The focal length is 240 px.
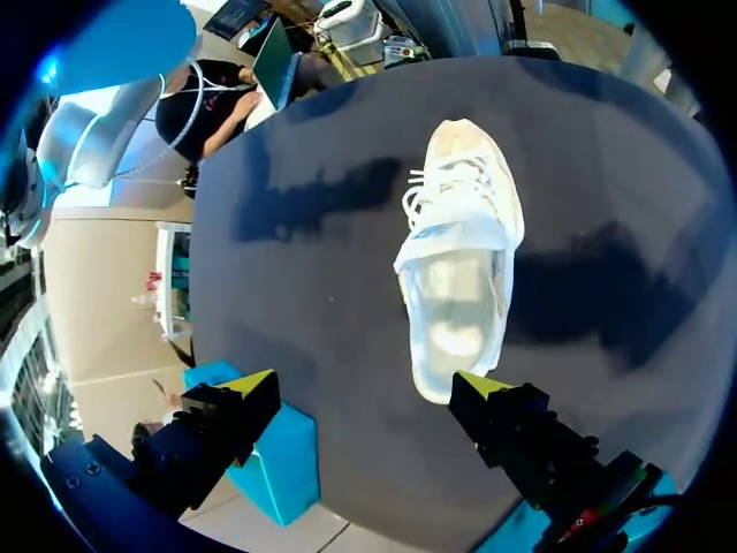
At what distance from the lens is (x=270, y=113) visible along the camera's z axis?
716 millimetres

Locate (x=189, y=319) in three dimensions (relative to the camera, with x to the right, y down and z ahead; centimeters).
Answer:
(-132.3, 28.3, 145.8)

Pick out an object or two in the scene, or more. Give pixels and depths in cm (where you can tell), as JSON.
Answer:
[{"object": "shoe", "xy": [461, 265]}, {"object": "teal box", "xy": [271, 462], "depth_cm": 30.5}]

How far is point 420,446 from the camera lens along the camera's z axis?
0.979ft

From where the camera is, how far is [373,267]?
330 mm

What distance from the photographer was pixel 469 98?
0.240 meters

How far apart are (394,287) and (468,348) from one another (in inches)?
5.64

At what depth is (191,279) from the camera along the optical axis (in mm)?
709

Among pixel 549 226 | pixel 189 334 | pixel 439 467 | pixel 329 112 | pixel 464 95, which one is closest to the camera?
pixel 549 226

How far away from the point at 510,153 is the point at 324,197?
0.925 feet

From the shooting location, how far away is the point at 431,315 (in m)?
0.213

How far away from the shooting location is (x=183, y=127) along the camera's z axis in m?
0.677

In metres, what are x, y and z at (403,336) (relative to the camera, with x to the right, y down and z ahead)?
(0.049, 0.072, 0.311)

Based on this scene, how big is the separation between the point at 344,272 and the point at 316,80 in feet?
3.293

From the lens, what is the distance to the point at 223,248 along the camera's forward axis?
55.6cm

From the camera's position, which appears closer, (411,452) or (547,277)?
(547,277)

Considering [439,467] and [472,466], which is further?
[439,467]

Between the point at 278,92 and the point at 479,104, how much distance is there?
2.534ft
